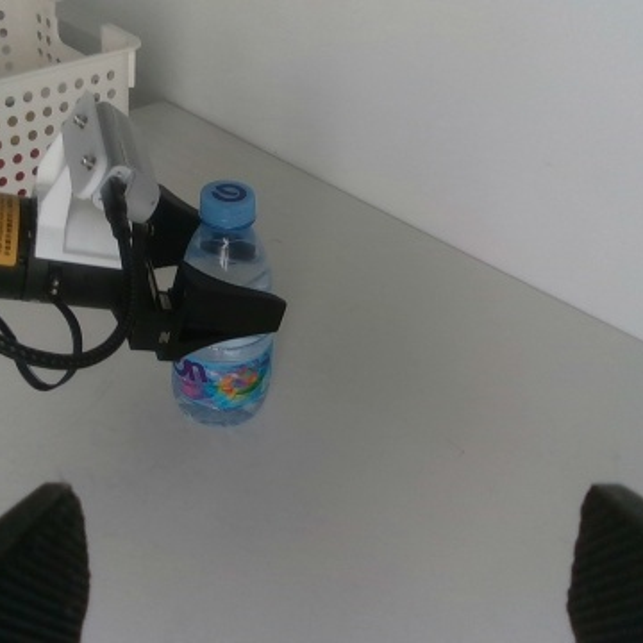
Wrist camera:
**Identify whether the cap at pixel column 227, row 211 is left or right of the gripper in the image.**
left

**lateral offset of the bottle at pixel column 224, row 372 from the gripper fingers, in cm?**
4.7 cm to the left

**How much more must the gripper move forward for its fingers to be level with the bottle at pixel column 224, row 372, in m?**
approximately 0.340 m

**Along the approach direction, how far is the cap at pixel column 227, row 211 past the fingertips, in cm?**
approximately 32.2 cm

